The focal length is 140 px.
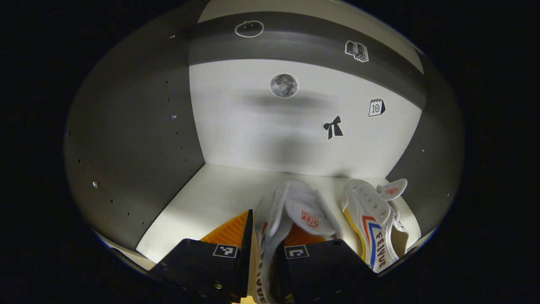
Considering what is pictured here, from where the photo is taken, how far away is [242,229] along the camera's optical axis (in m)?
0.099

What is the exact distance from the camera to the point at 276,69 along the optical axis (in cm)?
14.4

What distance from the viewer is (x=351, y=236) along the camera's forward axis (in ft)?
0.440

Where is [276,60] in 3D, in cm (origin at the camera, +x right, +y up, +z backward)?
(0.9, 13.6, -13.5)

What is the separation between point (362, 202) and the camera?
0.489 feet

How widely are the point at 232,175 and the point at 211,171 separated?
49 millimetres

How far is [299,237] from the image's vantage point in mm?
86

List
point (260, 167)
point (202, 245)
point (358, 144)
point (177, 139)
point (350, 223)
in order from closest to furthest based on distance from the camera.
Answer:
point (202, 245) → point (350, 223) → point (177, 139) → point (358, 144) → point (260, 167)

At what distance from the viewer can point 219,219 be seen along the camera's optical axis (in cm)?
16.4

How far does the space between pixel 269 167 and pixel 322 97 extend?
0.180 metres

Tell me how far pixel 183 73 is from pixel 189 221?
0.834ft

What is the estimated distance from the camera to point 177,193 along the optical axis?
0.620 ft

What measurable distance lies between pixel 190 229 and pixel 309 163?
24.4 cm

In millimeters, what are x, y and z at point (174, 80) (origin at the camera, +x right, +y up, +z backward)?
(-136, 119, -129)

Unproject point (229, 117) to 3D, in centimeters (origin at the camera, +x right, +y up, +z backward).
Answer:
(-6.4, 6.5, -20.3)

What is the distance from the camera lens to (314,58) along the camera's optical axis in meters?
0.127

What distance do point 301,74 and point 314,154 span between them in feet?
0.520

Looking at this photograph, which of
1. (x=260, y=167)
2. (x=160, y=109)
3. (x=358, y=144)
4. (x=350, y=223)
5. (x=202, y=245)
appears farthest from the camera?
(x=260, y=167)

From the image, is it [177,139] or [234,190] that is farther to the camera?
[234,190]

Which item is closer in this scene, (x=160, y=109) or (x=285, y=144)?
(x=160, y=109)

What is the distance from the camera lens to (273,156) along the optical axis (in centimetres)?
25.1

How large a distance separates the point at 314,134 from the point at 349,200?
133mm
